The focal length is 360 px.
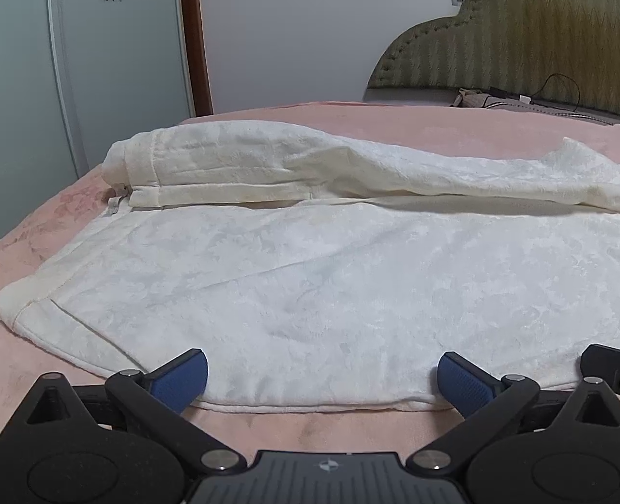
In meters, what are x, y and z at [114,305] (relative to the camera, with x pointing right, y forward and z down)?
(-0.116, 0.190, 0.030)

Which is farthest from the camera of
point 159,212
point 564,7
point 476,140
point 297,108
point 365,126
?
point 564,7

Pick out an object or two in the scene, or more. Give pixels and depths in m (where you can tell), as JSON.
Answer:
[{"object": "pink bedspread", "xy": [341, 430], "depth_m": 0.132}, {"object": "floral wardrobe door", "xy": [7, 91]}, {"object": "padded olive headboard", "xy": [550, 38], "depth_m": 1.123}]

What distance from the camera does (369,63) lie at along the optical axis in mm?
1409

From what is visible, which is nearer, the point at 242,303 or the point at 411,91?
the point at 242,303

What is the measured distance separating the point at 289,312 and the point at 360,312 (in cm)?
3.6

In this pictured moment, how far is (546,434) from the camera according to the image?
0.057 m

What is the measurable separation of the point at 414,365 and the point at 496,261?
10.7 centimetres

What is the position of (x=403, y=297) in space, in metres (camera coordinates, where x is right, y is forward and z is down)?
(0.050, 0.189, 0.024)

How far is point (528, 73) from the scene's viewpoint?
123.9 cm

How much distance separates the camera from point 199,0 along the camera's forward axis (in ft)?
4.375

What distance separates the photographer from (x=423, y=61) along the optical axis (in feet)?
4.393

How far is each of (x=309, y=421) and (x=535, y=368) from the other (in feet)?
0.355

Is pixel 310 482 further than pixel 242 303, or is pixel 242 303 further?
pixel 242 303

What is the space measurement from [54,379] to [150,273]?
0.492 feet

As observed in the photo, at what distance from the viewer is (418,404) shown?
135mm

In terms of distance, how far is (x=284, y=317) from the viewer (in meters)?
0.178

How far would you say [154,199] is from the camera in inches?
12.75
